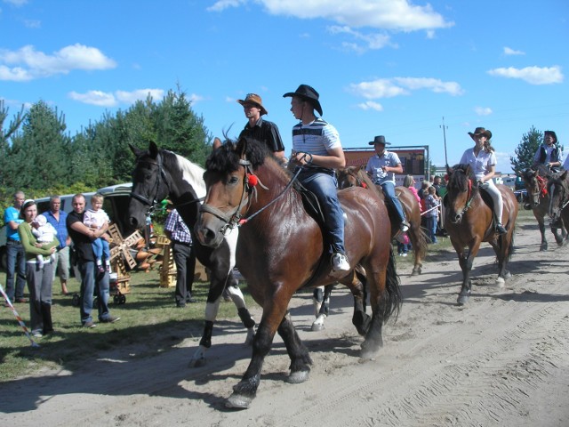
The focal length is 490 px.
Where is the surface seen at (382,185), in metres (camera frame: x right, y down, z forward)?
(2.00, -0.57, 9.94)

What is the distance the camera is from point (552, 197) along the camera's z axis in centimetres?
1235

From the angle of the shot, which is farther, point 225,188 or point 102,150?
point 102,150

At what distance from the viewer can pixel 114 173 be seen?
32.8 meters

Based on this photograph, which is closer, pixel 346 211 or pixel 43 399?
pixel 43 399

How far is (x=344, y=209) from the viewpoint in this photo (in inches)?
226

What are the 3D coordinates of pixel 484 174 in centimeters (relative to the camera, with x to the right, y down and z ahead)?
(402, -78, 982)

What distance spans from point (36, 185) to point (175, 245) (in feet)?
65.3

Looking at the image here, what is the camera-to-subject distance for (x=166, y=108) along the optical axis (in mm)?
36344

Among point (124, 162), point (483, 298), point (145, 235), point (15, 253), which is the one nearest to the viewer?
point (483, 298)

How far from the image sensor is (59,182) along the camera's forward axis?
92.8 ft

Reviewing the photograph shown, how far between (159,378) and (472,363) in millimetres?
3367

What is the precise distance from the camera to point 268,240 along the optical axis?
4.49 meters

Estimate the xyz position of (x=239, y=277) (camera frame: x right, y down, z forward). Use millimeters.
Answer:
(-1049, 1506, 11398)

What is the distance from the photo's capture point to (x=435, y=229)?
1809 cm

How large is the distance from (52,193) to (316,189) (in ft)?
66.2

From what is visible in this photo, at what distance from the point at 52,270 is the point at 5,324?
4.92 feet

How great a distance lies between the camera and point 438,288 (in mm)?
9781

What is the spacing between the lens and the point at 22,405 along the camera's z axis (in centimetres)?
459

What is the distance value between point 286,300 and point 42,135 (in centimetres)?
3011

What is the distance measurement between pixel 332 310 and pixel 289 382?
11.7 feet

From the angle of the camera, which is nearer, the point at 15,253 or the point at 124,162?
the point at 15,253

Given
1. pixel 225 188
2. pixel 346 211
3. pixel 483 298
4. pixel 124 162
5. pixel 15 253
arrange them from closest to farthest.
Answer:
1. pixel 225 188
2. pixel 346 211
3. pixel 483 298
4. pixel 15 253
5. pixel 124 162
